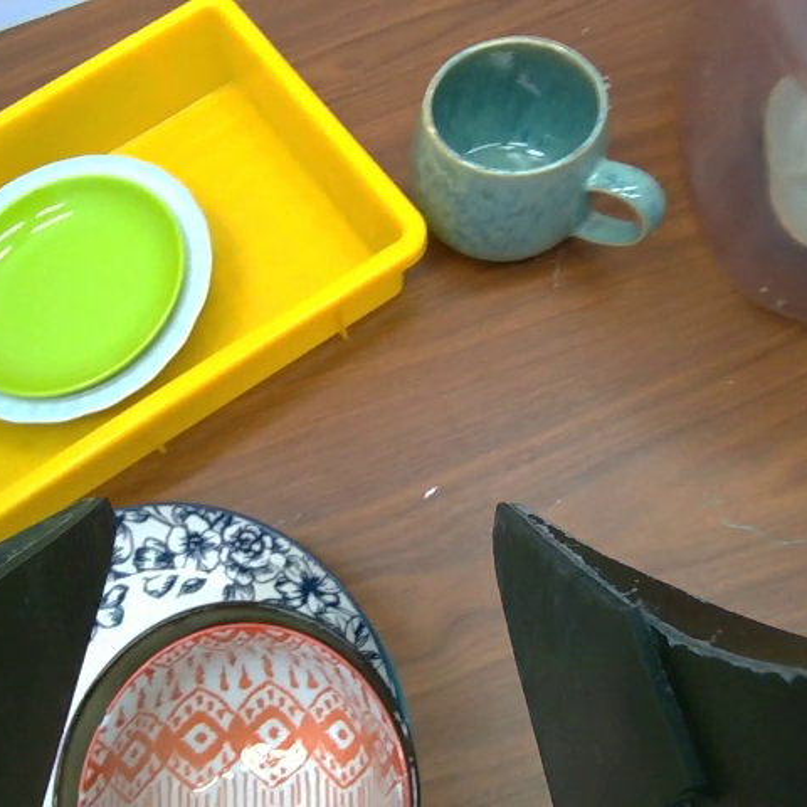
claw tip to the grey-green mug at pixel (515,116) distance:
13.3 inches.
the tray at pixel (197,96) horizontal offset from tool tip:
Left by 3.5 inches.
